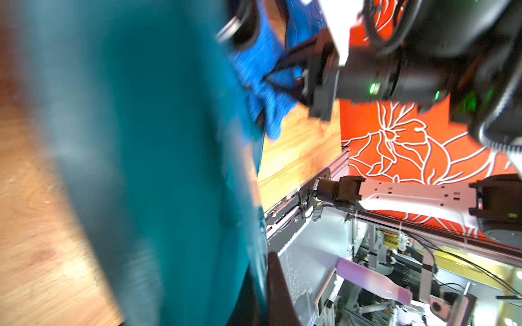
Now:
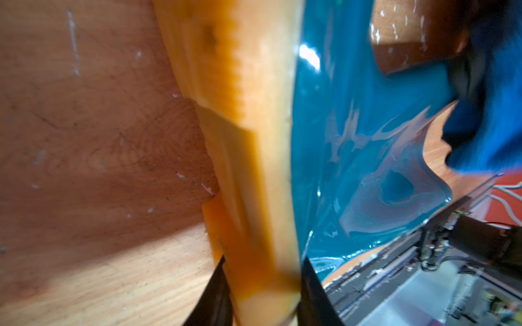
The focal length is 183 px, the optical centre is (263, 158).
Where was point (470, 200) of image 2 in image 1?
[329, 170]
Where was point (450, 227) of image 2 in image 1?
[315, 188]
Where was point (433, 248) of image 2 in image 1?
[306, 203]
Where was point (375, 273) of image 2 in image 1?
[270, 227]
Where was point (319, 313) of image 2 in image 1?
on the gripper
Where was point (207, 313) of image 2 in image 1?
on the gripper
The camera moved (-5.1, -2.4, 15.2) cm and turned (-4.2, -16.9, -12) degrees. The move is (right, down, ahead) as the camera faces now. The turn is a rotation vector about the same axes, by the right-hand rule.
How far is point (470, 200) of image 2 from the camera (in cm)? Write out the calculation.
In image 1: (329, 170)
Lens distortion: small
Without the rotation = (329, 170) rotated by (4.2, 16.9, 12) degrees = (395, 179)
Shift in x = 395 - 470 = -75 px
Pixels from centre = 395 - 263 = 132 px
Depth = (focal length * move right - pixels from centre * move ahead) / shift = (183 * (-5.1) - 132 * 15.2) / (-75) = (-933.3 - 2006.4) / (-75) = -2939.7 / (-75) = 39.2 cm
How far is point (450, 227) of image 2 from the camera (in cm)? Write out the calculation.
In image 1: (315, 188)
Lens distortion: small
Without the rotation = (315, 188) rotated by (4.2, 16.9, 12) degrees = (372, 195)
Shift in x = 372 - 450 = -78 px
Pixels from centre = 372 - 263 = 109 px
Depth = (focal length * move right - pixels from centre * move ahead) / shift = (183 * (-5.1) - 109 * 15.2) / (-78) = (-933.3 - 1656.8) / (-78) = -2590.1 / (-78) = 33.2 cm
